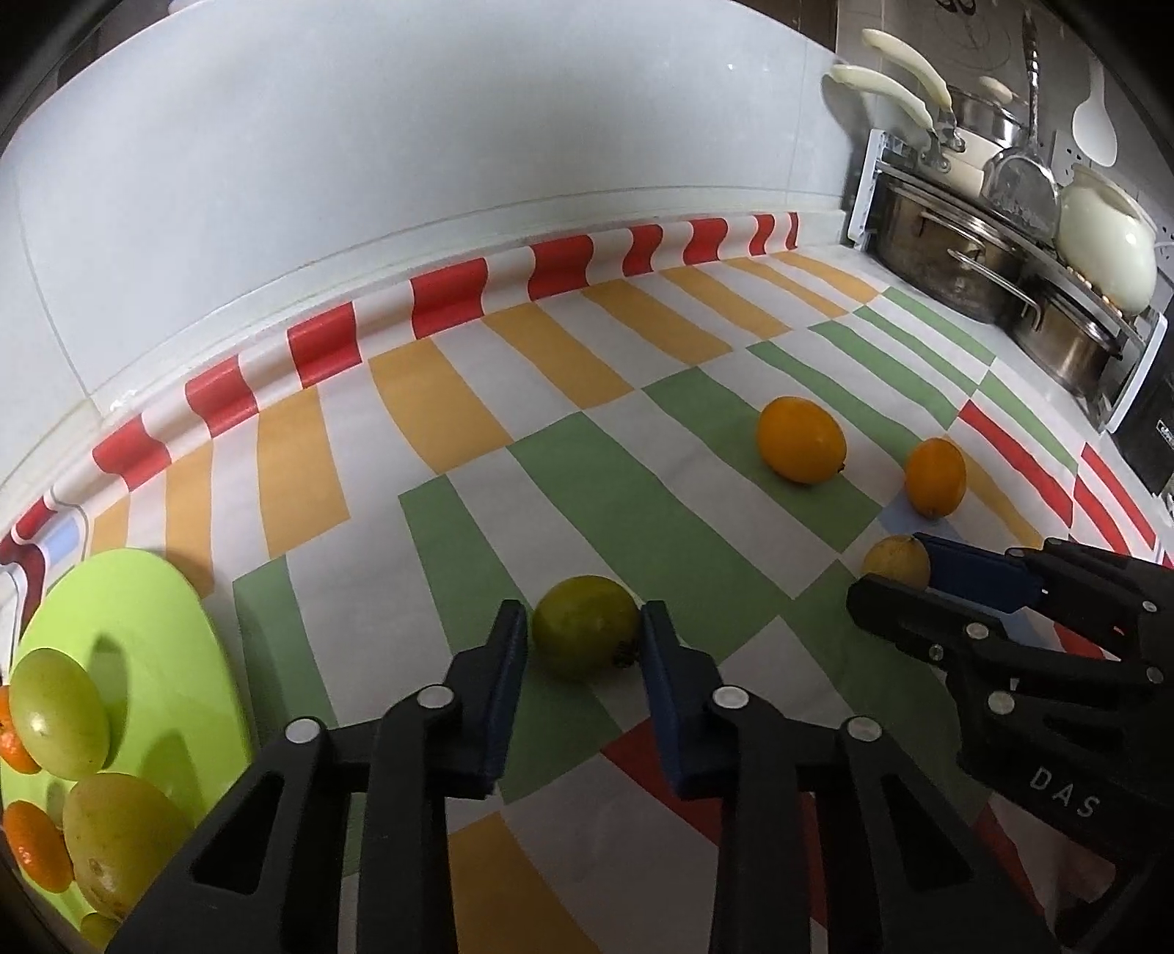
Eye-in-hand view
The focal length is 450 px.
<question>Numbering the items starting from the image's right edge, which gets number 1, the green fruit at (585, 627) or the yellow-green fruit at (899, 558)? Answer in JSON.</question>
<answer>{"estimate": "the yellow-green fruit"}</answer>
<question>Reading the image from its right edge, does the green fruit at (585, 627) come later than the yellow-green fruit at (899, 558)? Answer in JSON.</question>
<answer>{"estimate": "yes"}</answer>
